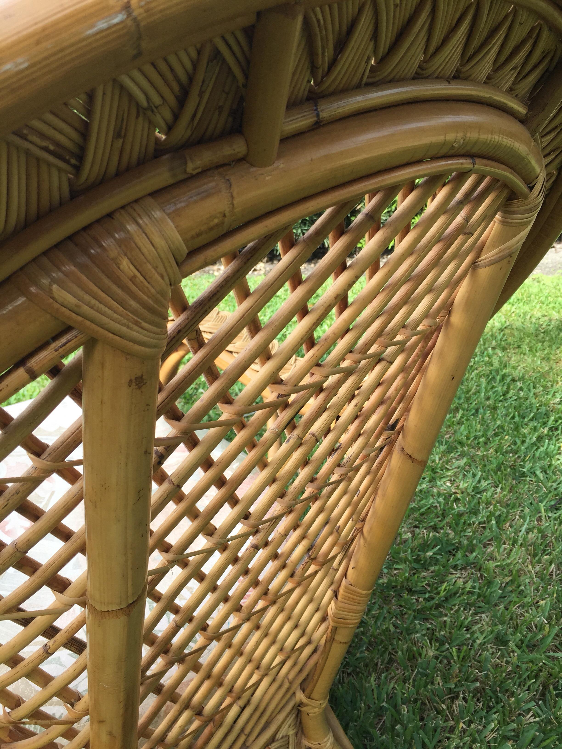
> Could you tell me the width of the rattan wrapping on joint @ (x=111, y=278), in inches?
approximately 3.1 in
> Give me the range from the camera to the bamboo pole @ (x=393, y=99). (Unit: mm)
approximately 480 mm
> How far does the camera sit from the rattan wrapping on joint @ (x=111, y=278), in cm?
approximately 39.1 cm
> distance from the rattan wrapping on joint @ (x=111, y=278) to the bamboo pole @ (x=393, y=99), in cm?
approximately 21.3 cm
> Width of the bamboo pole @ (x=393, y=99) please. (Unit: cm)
approximately 1.5 cm
